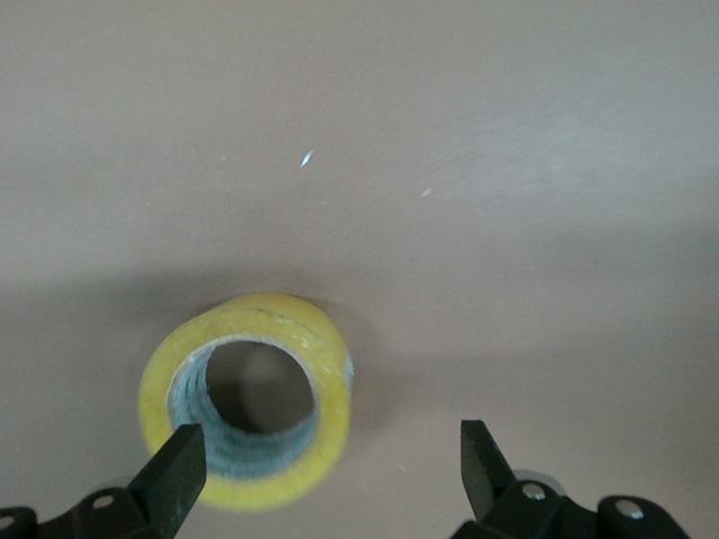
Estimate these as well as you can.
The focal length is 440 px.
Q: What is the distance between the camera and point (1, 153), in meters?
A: ~0.254 meters
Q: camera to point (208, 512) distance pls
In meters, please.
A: ~0.272 meters
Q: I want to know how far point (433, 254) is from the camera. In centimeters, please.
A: ~25.4 centimeters
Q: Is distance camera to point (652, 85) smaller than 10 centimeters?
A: no
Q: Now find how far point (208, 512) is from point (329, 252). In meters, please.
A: ~0.182 meters
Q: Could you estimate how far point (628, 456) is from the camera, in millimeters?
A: ~263 millimeters
